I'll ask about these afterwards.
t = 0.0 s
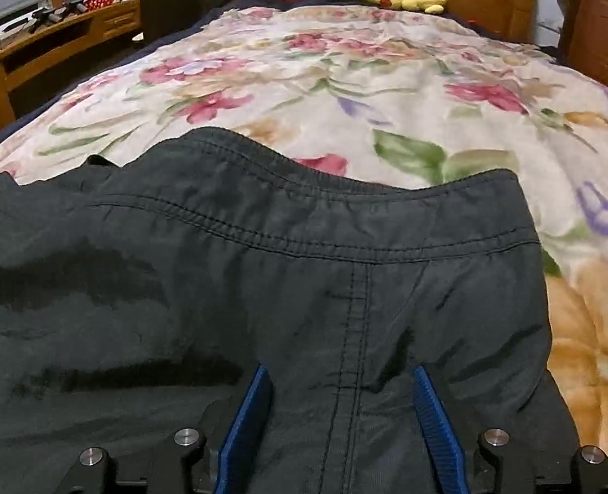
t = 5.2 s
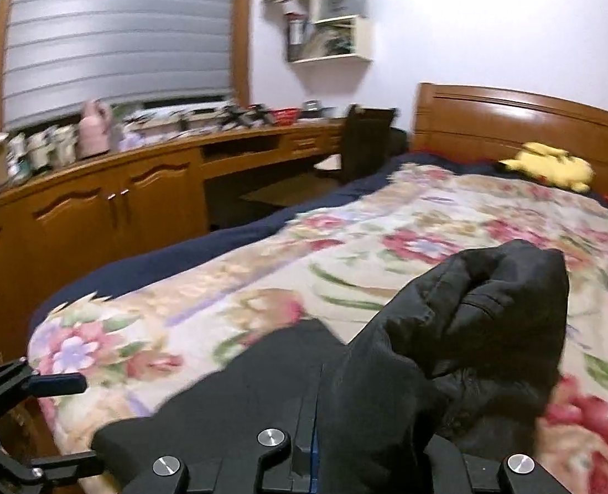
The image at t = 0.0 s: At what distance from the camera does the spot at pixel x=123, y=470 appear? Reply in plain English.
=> From the lens, the spot at pixel x=123, y=470 is about 7 cm away.
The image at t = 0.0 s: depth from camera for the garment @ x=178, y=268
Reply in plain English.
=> The camera is separated from the garment @ x=178, y=268 by 15 cm.
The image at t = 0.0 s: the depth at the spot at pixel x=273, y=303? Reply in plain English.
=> Measured from the camera, the spot at pixel x=273, y=303 is 15 cm away.
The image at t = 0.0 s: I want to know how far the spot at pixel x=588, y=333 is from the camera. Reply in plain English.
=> The estimated depth of the spot at pixel x=588, y=333 from the camera is 14 cm.
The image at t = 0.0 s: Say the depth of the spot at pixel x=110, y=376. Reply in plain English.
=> Seen from the camera, the spot at pixel x=110, y=376 lies at a depth of 13 cm.
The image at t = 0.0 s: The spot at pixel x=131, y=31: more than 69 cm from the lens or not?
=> yes
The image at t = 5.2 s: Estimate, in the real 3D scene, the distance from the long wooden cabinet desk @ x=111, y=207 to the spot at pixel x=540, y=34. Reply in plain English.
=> As the crow flies, the long wooden cabinet desk @ x=111, y=207 to the spot at pixel x=540, y=34 is 217 cm.
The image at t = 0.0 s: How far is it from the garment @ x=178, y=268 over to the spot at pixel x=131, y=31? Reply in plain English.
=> Going straight from the garment @ x=178, y=268 to the spot at pixel x=131, y=31 covers 183 cm.
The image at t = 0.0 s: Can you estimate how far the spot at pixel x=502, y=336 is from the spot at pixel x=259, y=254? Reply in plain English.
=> The actual distance between the spot at pixel x=259, y=254 and the spot at pixel x=502, y=336 is close to 11 cm.
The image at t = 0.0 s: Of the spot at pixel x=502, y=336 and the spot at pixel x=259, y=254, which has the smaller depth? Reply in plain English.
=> Of the spot at pixel x=259, y=254 and the spot at pixel x=502, y=336, the one nearer the lens is the spot at pixel x=502, y=336.
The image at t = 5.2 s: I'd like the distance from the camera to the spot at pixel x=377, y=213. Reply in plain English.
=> The camera is separated from the spot at pixel x=377, y=213 by 110 cm.
